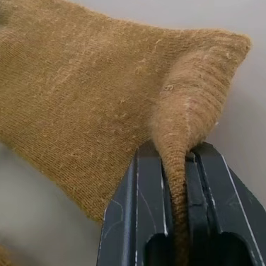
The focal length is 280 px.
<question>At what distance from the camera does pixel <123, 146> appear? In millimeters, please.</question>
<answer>Its depth is about 97 millimeters.</answer>
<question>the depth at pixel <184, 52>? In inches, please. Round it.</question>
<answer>4 inches.</answer>
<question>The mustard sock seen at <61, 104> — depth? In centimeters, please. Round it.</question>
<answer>It's 11 centimeters away.</answer>
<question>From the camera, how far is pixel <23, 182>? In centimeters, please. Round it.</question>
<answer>Close to 10 centimeters.</answer>
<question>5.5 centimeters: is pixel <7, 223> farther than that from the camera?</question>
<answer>Yep</answer>
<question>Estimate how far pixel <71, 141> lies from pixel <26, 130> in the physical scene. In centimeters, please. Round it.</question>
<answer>Close to 2 centimeters.</answer>
